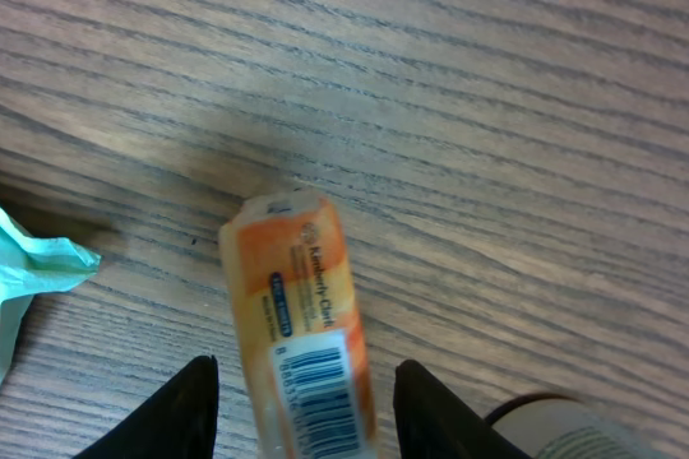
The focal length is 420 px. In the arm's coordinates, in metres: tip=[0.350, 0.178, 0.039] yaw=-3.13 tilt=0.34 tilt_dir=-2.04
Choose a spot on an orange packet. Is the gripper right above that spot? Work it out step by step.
Orange packet: at (301, 337)
Spot straight below the gripper: (309, 379)
Gap right in the picture ≈ -0.004 m
Gap up in the picture ≈ 0.014 m
Picture right, in the arm's axes = (cos(yaw), sin(yaw)) = (cos(-3.13), sin(-3.13)) = (-1.000, -0.012)
Picture up, in the arm's axes = (-sin(yaw), cos(yaw)) = (0.012, -1.000)
Move = gap right · picture right + gap up · picture up = -0.004 · (-1.000, -0.012) + 0.014 · (0.012, -1.000) = (0.004, -0.014) m
Goal = tip + move = (0.350, 0.178) + (0.004, -0.014) = (0.354, 0.164) m
Distance to move = √(0.004² + (-0.014)²) = 0.015 m
Lined up (within 0.02 m)? 0.015 < 0.02, so yes
